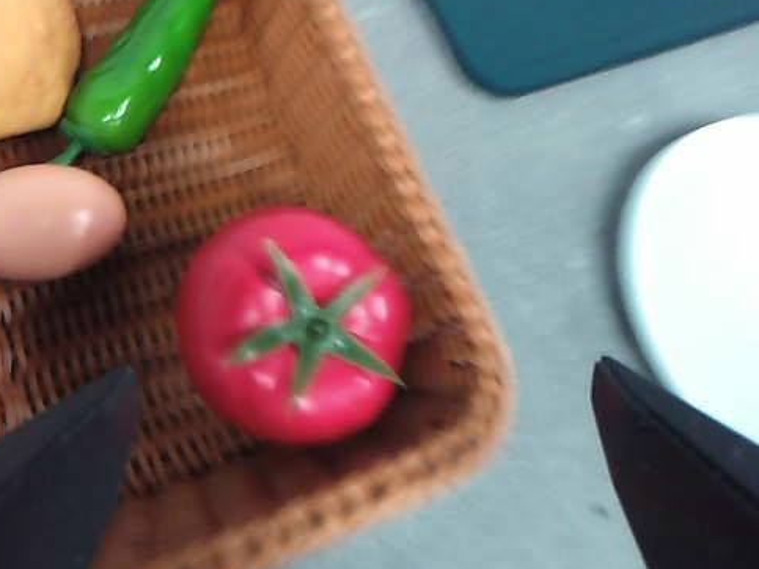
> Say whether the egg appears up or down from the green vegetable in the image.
down
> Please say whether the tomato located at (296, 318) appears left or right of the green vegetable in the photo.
right
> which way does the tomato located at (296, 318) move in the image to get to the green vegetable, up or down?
up
